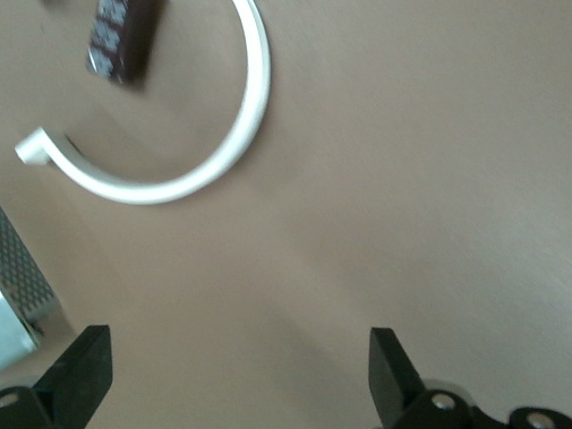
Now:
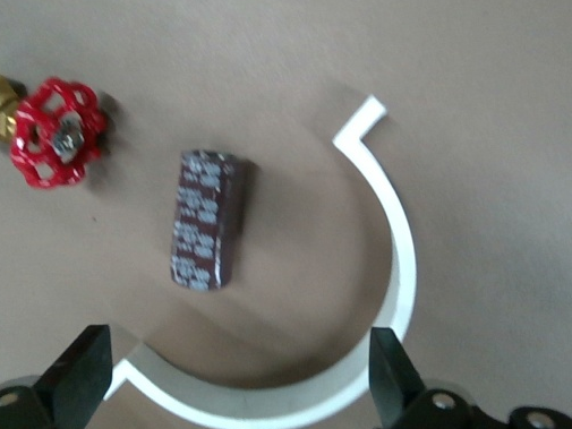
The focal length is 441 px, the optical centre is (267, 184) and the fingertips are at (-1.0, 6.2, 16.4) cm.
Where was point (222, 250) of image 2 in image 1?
[127, 52]
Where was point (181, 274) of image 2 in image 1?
[92, 61]
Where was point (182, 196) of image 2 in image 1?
out of view
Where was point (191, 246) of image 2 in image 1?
[102, 39]
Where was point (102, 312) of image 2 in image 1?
[36, 106]
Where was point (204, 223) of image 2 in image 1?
[114, 23]
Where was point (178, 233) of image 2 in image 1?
[94, 28]
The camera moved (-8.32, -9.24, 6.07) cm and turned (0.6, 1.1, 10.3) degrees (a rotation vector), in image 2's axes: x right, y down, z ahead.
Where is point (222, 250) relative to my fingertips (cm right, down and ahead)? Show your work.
In image 1: (127, 52)
Lens distortion: small
Corrected for the turn = (127, 52) rotated by (-0.6, -1.1, -10.3) degrees = (97, 84)
Disparity in y = 84 - 250 = -166 px
Pixels from centre = 84 - 184 = -100 px
Depth = (focal length * move down - pixels from centre * move ahead) / disparity = (441 * (-9.24) - (-100) * 6.07) / (-166) = (-4074.84 - (-607)) / (-166) = -3467.84 / (-166) = 20.9 cm
Right of the camera = (x - centre x) * depth / focal length = (222 - 267) * 20.9 / 441 = -2.1 cm
Down from the camera = (y - centre y) * depth / focal length = (250 - 184) * 20.9 / 441 = 3.1 cm
From the fingertips = (right, down, depth) - fingertips = (-2.1, 3.1, 20.9) - (-1.0, 6.2, 16.4) = (-1.1, -3.1, 4.5) cm
Would closing now pinch that exact spot? no
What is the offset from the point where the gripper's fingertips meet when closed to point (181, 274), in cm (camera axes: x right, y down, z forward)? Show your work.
In image 1: (92, 61)
Lens distortion: small
Corrected for the turn = (92, 61) rotated by (-0.6, -1.1, -10.3) degrees = (64, 99)
Disparity in y = 99 - 274 = -175 px
Pixels from centre = 99 - 184 = -85 px
Depth = (focal length * move down - pixels from centre * move ahead) / disparity = (441 * (-9.24) - (-85) * 6.07) / (-175) = (-4074.84 - (-515.95)) / (-175) = -3558.89 / (-175) = 20.3 cm
Right of the camera = (x - centre x) * depth / focal length = (181 - 267) * 20.3 / 441 = -4.0 cm
Down from the camera = (y - centre y) * depth / focal length = (274 - 184) * 20.3 / 441 = 4.1 cm
From the fingertips = (right, down, depth) - fingertips = (-4.0, 4.1, 20.3) - (-1.0, 6.2, 16.4) = (-3.0, -2.1, 3.9) cm
Would closing now pinch that exact spot? no
